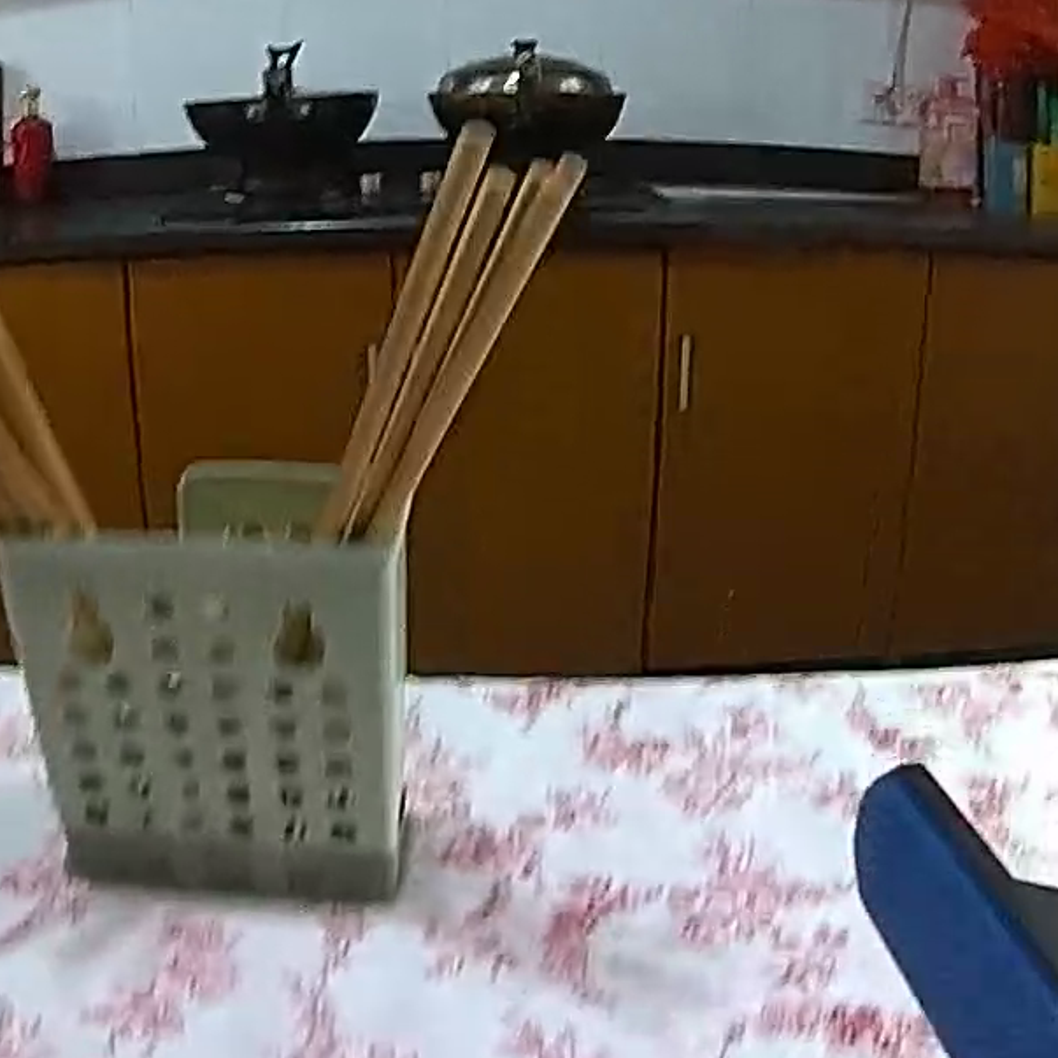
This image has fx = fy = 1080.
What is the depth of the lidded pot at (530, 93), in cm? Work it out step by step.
Physical span ~ 27.7 cm
Edges: (446, 73), (609, 134)
Apparent span = sqrt((609 - 446)**2 + (134 - 73)**2) = 174 px
Distance = focal length * physical span / apparent span = 1080 * 27.7 / 174 = 171.9 cm
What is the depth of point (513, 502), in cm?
158.5
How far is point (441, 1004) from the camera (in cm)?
32.2
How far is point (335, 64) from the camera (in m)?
1.92
